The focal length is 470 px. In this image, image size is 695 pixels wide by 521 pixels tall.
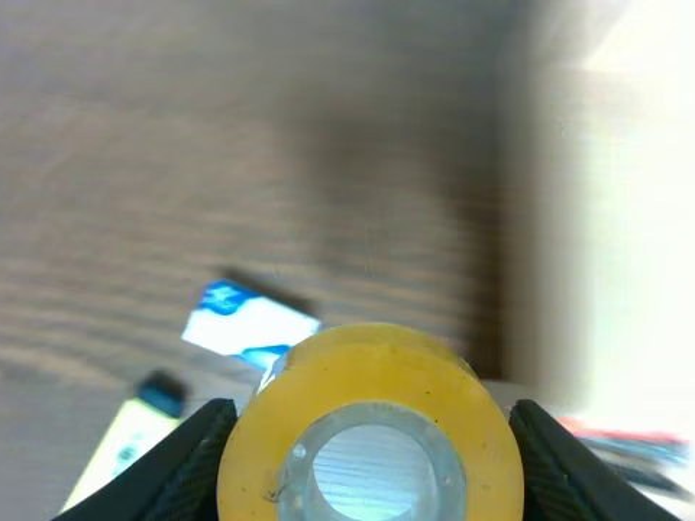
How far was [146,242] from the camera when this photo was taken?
24.5 cm

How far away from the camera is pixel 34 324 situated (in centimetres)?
24.0

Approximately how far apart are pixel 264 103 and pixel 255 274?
0.299 ft

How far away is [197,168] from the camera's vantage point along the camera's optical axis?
0.249 m

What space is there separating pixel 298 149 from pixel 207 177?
5.0cm

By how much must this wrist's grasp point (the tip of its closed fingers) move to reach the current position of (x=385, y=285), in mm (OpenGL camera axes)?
(17, 21, -150)

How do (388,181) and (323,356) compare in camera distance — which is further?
(388,181)

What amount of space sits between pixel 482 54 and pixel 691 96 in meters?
0.124

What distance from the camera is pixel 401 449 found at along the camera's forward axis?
0.276 ft

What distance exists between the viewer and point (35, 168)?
247 mm

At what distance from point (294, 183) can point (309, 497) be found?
19.0 centimetres

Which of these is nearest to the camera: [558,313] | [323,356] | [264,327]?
[323,356]

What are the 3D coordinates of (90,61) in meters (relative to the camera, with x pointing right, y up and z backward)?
(-0.136, 0.105, -0.253)

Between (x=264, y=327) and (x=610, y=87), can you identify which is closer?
(x=264, y=327)

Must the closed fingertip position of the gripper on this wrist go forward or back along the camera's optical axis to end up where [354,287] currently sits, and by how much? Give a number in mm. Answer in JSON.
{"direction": "forward", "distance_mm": 150}

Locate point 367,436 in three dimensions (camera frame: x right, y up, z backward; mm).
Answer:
(4, -32, -85)

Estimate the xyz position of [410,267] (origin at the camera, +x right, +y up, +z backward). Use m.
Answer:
(0.033, -0.003, -0.246)

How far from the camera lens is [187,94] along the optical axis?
25.2 centimetres

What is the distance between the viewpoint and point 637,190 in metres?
0.253

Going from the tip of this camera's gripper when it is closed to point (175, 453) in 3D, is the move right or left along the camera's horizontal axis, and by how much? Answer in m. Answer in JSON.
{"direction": "left", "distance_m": 0.031}

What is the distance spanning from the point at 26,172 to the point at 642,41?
34.5 cm

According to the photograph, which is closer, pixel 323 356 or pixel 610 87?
pixel 323 356

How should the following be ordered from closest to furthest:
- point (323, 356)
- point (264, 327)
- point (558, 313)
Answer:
point (323, 356) → point (264, 327) → point (558, 313)

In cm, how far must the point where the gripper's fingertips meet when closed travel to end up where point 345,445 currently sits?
1.1

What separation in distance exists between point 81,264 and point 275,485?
0.689 ft

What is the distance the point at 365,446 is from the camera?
8.5 cm

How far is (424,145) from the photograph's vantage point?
0.829 feet
